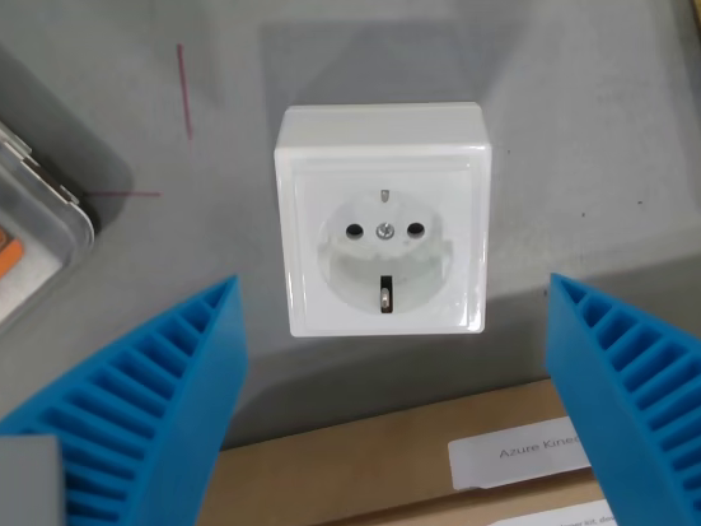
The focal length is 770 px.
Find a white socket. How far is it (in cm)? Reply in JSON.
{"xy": [383, 184], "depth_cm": 21.5}
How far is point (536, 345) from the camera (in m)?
0.298
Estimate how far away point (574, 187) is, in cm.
26.8
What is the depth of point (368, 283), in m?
0.239
